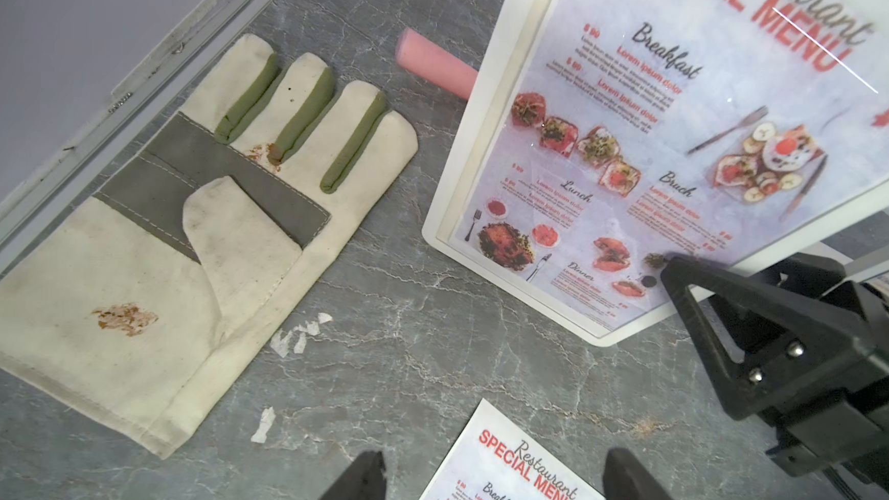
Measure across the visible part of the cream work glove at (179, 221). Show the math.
Real size ≈ 13.4 cm
Opposite edges: (118, 172), (290, 311)
Size in pixels = √((290 - 118)² + (311 - 172)²) = 221 px
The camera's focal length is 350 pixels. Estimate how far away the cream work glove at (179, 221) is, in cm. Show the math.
Depth = focal length · real size / size in pixels = 350 · 13.4 / 221 = 21.2 cm
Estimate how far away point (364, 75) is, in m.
0.28
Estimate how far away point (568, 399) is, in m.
0.27
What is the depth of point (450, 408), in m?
0.24
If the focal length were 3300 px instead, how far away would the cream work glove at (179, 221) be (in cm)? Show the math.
Depth = focal length · real size / size in pixels = 3300 · 13.4 / 221 = 200.1 cm
